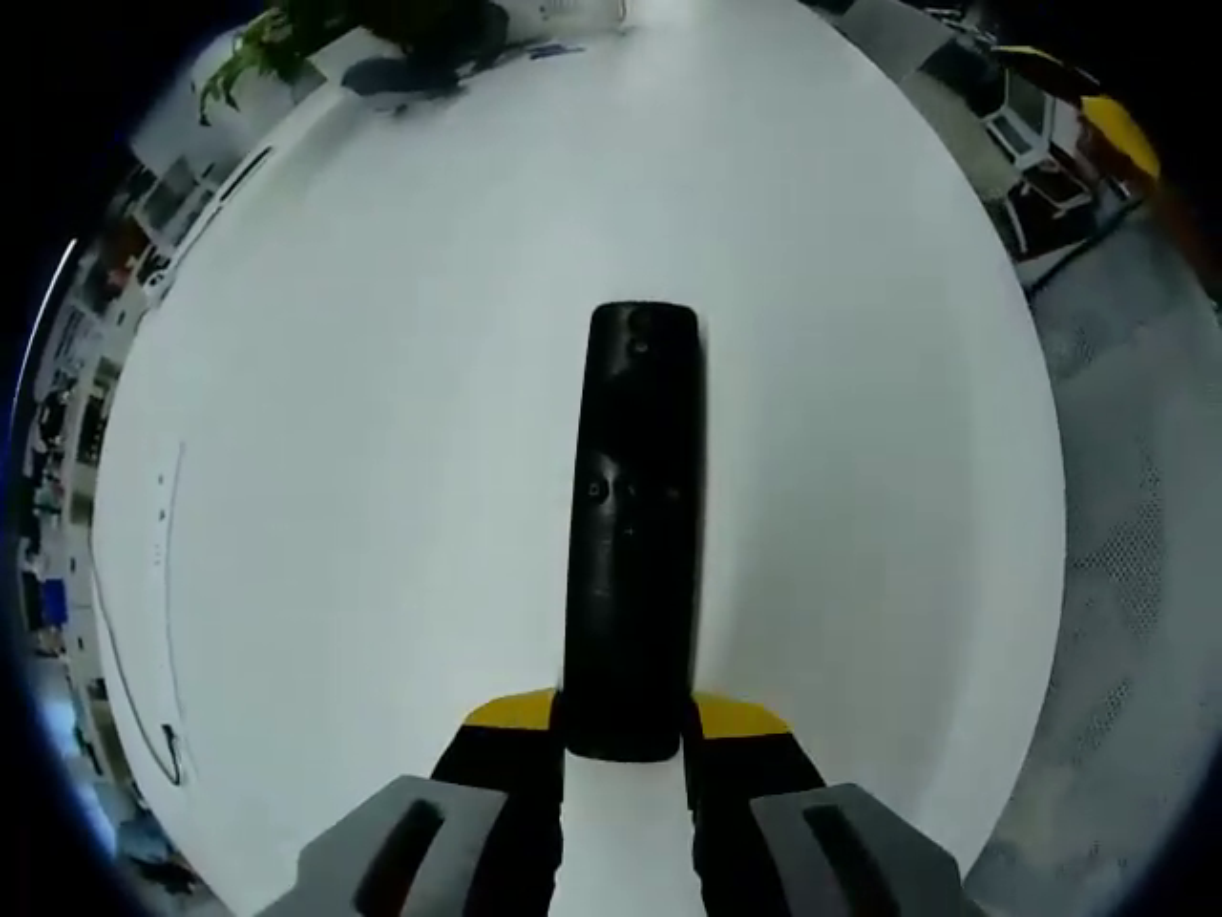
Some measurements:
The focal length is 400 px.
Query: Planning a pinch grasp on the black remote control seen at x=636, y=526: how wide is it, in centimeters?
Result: That'd be about 4.1 centimeters.
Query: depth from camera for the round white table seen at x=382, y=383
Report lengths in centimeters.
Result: Depth: 14.9 centimeters.
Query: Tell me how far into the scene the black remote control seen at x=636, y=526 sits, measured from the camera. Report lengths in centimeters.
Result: Roughly 12.2 centimeters from the viewpoint.
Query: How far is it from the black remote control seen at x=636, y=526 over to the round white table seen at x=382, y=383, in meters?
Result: Looks like 0.128 meters.
